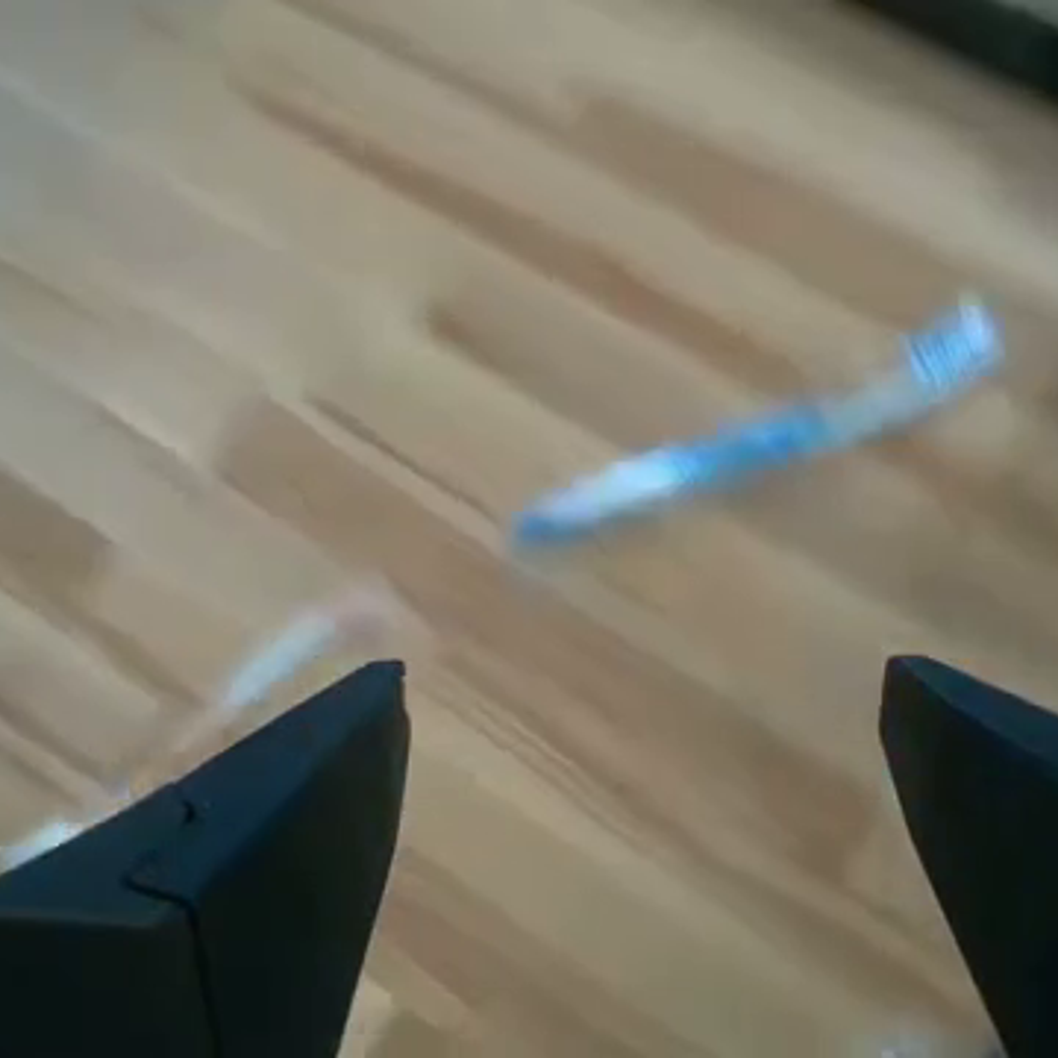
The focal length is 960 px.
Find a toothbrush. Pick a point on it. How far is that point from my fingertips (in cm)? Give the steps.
Where the fingertips would meet: pixel (662, 691), depth ≈ 10.9 cm
Toothbrush: pixel (953, 351), depth ≈ 34.2 cm
Ahead = object depth − fingertip depth = 34.2 − 10.9 = 23.3 cm
Right of the fingertips ≈ 12.8 cm
Down from the fingertips ≈ -8.3 cm
Straight-line distance = √(ahead² + right² + down²) = √(23.3² + 12.8² + (-8.3)²) = 27.8 cm
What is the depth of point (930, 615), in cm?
34.1
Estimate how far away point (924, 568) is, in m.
0.34
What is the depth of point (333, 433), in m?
0.37
